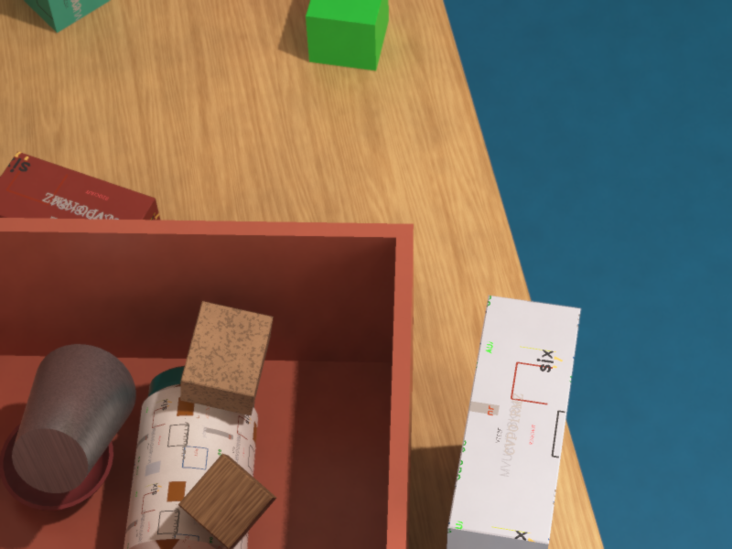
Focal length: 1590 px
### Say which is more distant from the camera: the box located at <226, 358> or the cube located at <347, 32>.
The cube

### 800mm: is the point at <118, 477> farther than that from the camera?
Yes

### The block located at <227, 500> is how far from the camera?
1016mm

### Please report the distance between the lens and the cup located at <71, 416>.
1064mm

